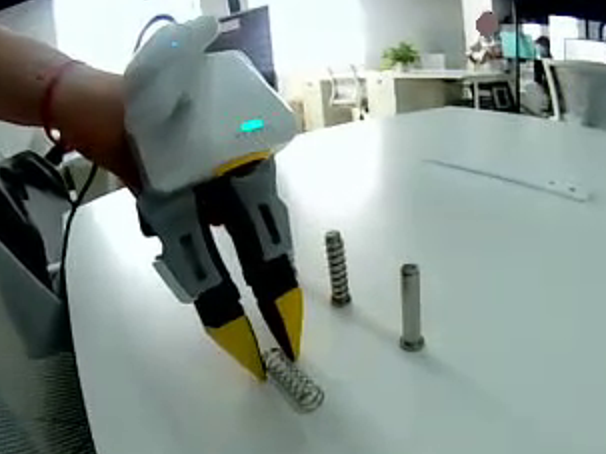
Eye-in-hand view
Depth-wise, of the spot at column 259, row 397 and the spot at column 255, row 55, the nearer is the spot at column 259, row 397.
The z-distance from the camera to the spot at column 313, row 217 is 50.9 cm.
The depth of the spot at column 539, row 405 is 19.5 cm.
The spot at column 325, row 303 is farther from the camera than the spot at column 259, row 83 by 14.4 cm.
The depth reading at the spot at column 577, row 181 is 53.3 cm.
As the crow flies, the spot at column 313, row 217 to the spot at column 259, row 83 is 33.0 cm.
